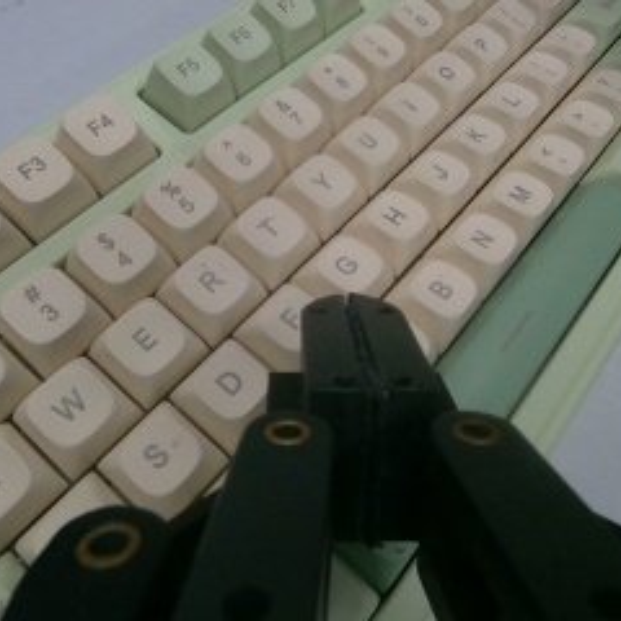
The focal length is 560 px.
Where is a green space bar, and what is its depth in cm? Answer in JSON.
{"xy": [513, 332], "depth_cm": 12.1}
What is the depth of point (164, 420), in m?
0.10
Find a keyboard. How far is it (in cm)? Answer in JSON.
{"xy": [430, 153], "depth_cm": 14.4}
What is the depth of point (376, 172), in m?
0.14
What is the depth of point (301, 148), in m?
0.14
